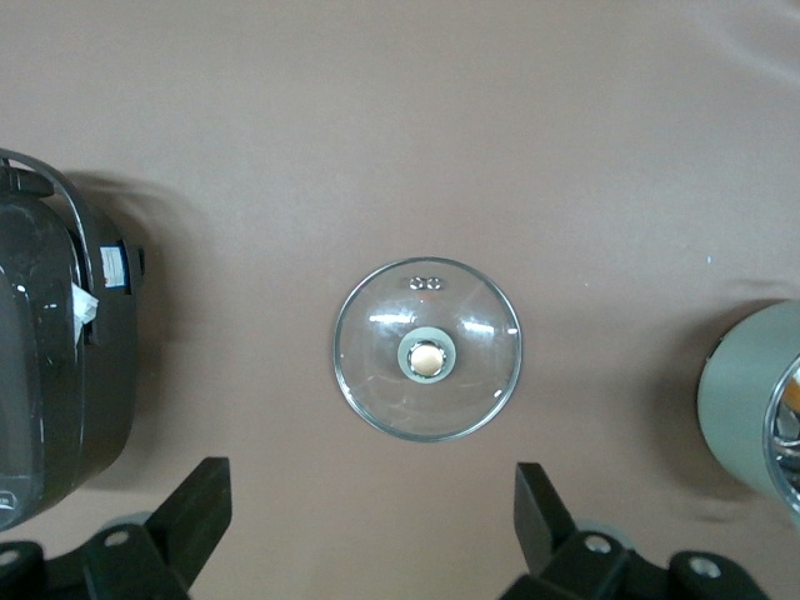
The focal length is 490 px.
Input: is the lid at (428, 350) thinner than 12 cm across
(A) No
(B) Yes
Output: (A)
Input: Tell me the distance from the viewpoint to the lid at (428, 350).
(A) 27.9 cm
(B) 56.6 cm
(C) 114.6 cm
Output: (B)
